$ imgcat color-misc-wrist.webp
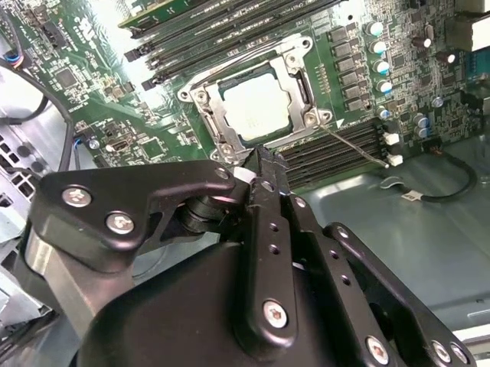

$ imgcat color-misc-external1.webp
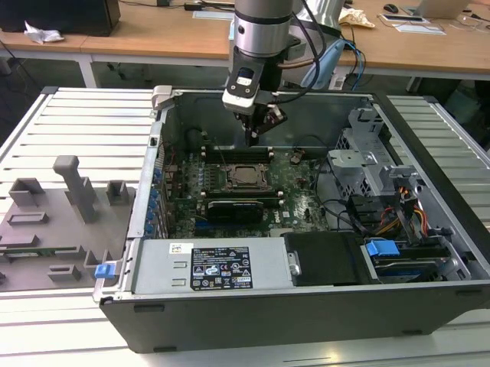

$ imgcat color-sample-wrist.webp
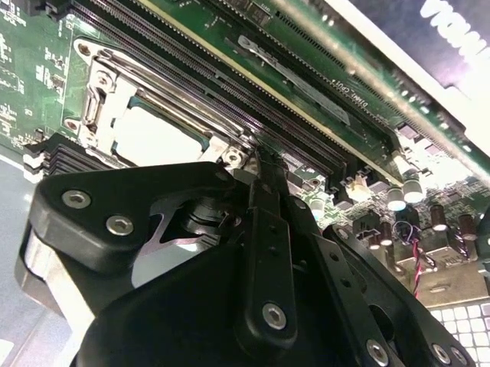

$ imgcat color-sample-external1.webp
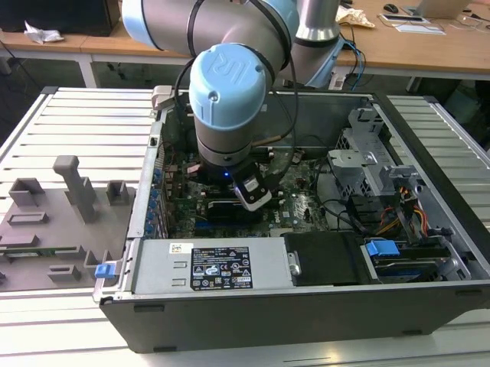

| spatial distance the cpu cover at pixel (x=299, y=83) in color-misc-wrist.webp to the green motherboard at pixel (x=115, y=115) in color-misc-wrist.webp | 14.1 centimeters |
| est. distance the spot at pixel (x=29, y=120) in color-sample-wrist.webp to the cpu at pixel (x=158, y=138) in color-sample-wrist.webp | 9.0 centimeters |
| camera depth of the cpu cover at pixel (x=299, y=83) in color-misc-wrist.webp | 21.6 centimeters |
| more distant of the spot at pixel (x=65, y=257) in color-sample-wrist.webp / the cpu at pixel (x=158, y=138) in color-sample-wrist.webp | the cpu at pixel (x=158, y=138) in color-sample-wrist.webp |
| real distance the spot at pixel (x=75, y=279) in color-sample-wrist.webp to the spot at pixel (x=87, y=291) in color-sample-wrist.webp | 0.4 centimeters |
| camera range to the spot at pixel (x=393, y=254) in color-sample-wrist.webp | 17.7 centimeters |
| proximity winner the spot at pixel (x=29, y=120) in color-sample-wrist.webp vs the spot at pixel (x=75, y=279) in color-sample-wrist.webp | the spot at pixel (x=75, y=279) in color-sample-wrist.webp |
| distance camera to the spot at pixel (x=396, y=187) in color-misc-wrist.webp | 23.9 centimeters |
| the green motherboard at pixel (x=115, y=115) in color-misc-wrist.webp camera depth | 23.5 centimeters |
